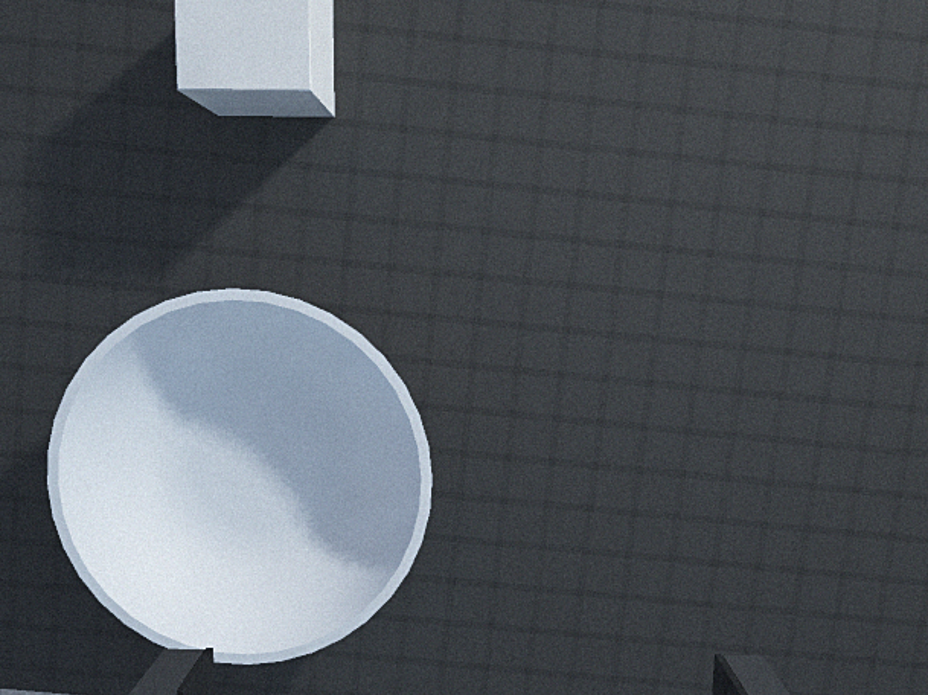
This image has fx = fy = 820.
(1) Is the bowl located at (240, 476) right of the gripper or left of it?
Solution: left
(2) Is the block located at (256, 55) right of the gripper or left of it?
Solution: left
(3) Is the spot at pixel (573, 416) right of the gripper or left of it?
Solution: right
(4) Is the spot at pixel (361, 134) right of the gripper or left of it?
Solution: left
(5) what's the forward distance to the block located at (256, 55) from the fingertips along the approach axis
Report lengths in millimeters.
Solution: 81
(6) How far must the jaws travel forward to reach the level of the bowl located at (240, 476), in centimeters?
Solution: 10.8
